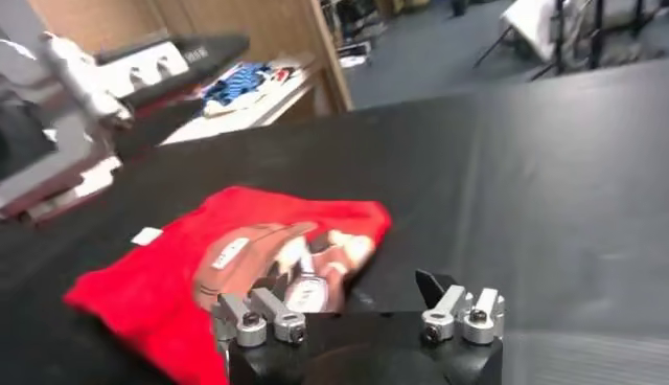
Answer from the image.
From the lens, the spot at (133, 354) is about 30.4 centimeters away.
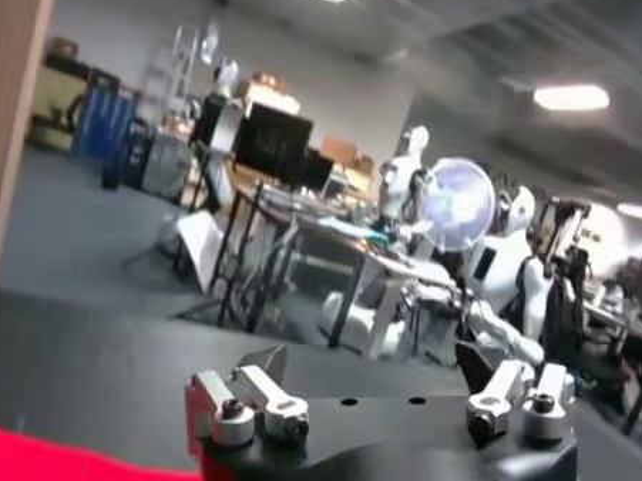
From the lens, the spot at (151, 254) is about 368.1 centimeters away.
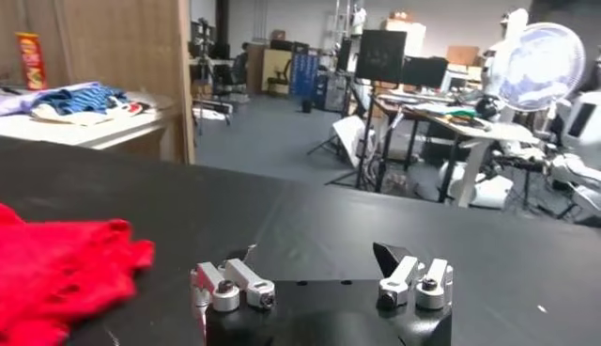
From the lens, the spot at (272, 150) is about 351.1 centimeters away.
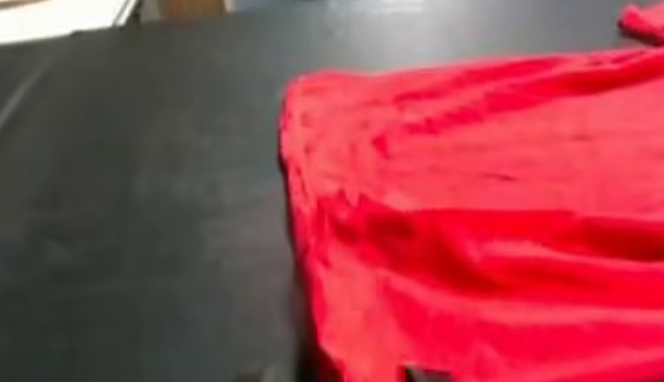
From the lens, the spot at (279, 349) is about 27.8 centimeters away.
